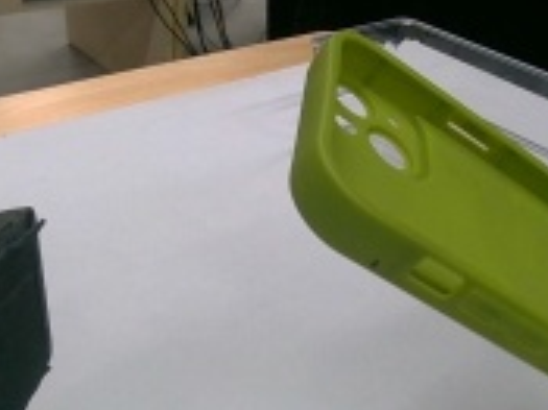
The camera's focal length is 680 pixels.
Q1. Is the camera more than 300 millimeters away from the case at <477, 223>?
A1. No

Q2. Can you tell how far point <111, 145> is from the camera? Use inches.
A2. The depth is 17.3 inches.

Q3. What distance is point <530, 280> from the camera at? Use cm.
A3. It's about 17.3 centimeters away.

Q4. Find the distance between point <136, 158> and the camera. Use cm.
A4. 42.7 centimeters, roughly.

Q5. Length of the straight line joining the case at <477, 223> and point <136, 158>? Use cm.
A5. roughly 28.8 centimeters

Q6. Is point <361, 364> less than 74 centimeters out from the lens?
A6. Yes

